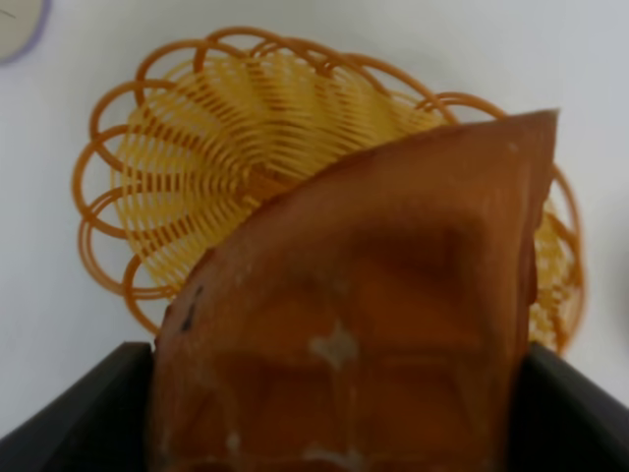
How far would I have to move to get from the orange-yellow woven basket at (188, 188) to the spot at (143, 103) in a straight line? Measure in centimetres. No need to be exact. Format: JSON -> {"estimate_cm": 4}
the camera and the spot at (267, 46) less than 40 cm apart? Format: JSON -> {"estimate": true}
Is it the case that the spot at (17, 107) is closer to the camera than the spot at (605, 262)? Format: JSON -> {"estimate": false}
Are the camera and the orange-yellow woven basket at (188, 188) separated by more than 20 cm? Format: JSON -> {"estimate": true}
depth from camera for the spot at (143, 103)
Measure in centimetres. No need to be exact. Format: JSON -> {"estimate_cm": 23}
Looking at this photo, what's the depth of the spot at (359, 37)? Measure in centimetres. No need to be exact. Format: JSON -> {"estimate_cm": 25}
